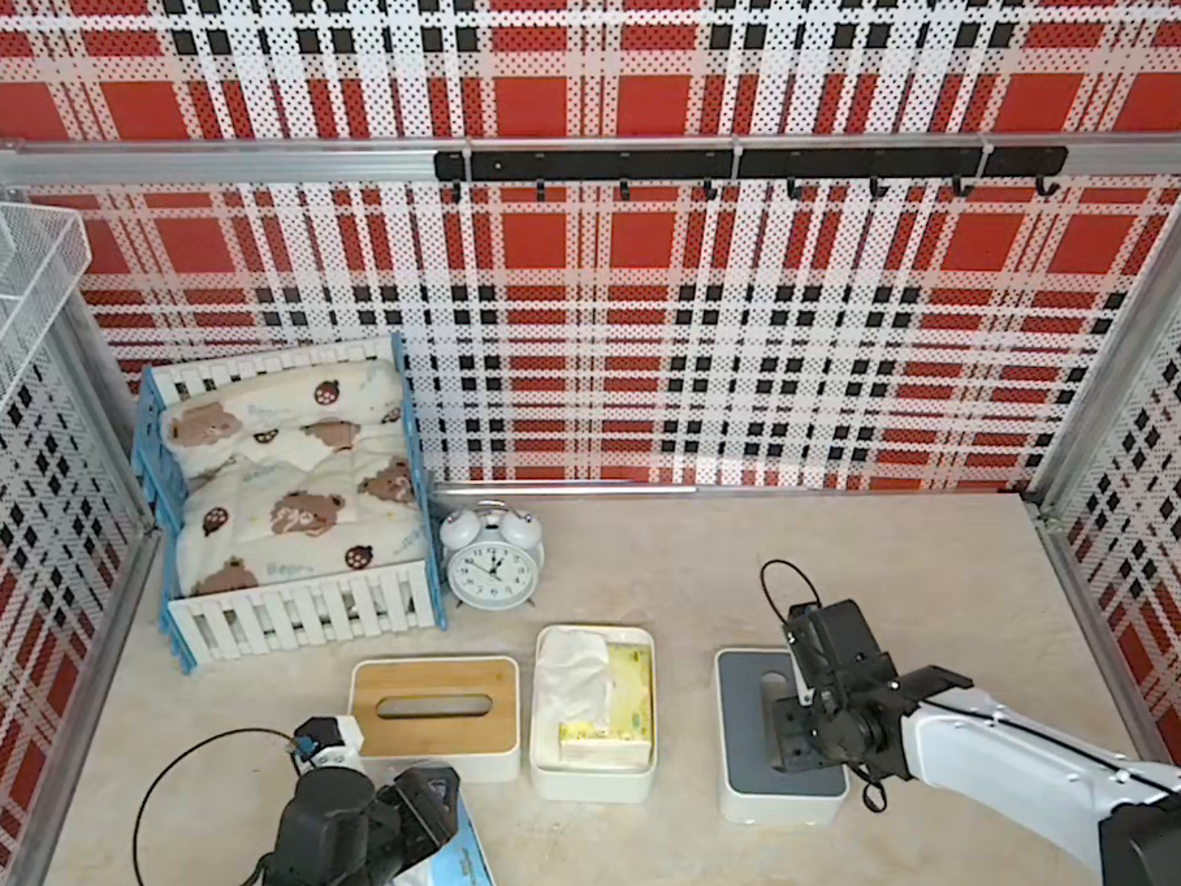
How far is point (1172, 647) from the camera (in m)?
1.04
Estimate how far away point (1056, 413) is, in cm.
118.6
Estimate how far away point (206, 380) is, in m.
1.10
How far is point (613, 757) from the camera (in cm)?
97.0
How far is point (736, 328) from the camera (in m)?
1.11
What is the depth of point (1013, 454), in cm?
123.1
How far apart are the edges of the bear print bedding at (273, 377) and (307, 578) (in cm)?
24.0
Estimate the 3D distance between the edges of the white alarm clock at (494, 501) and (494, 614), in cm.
13.7
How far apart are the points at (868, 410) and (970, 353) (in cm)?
13.4
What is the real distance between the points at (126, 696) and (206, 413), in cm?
32.9
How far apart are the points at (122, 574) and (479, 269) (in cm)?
60.4
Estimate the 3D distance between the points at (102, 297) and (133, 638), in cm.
38.6
